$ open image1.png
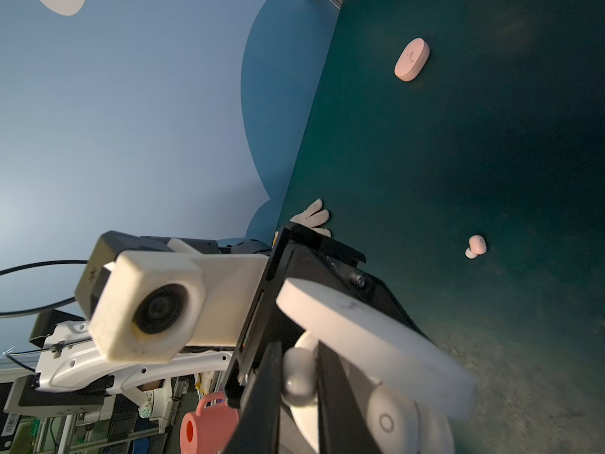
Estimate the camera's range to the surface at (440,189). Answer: Roughly 37 cm from the viewpoint.
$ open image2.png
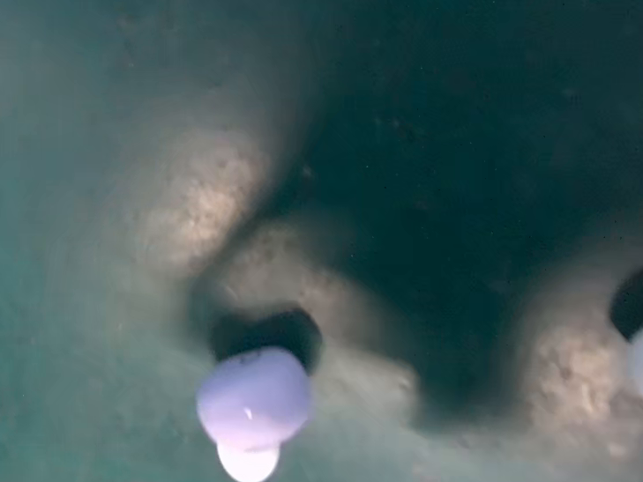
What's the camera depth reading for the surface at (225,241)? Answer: Approximately 11 cm.
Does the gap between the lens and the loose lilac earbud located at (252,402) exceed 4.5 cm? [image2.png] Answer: yes
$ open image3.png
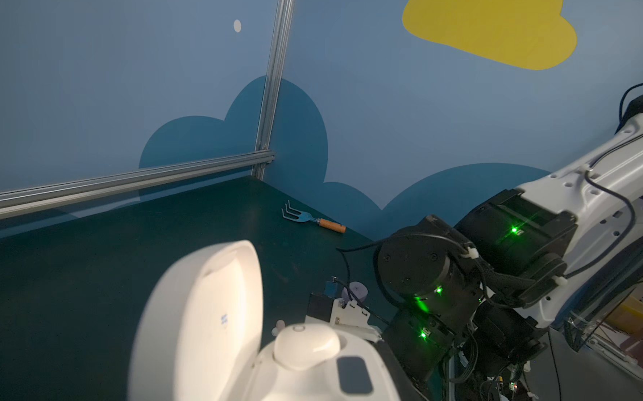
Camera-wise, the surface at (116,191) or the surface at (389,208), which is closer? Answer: The surface at (116,191) is closest.
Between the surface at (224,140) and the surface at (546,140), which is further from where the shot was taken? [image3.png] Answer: The surface at (224,140) is the farther one.
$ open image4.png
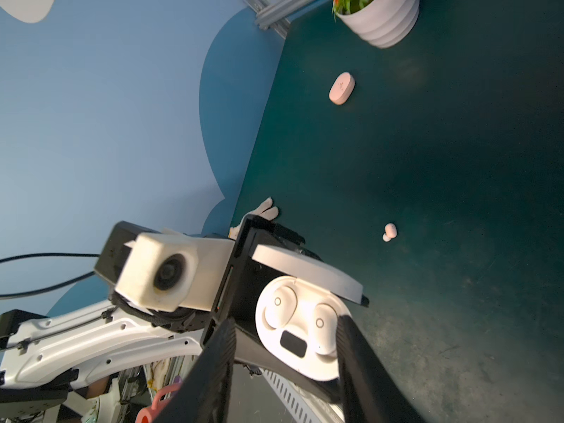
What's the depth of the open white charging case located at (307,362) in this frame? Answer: Somewhere near 12 cm.
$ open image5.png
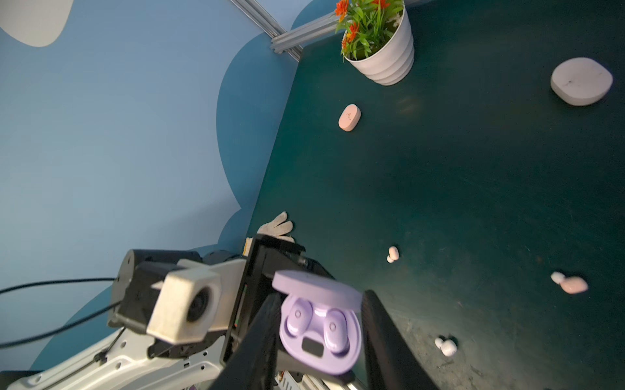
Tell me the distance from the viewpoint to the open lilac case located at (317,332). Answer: Close to 14 cm.
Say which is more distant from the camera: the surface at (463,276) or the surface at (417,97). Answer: The farther one is the surface at (417,97).
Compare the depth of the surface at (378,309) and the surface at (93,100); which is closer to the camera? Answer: It's the surface at (378,309).
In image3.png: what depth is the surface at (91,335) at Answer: 30 cm or so.
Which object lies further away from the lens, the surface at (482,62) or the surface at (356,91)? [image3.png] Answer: My answer is the surface at (356,91).
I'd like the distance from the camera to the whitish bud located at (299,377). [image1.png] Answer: Around 8 cm.
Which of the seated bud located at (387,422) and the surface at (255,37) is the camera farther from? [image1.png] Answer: The surface at (255,37) sits farther back.
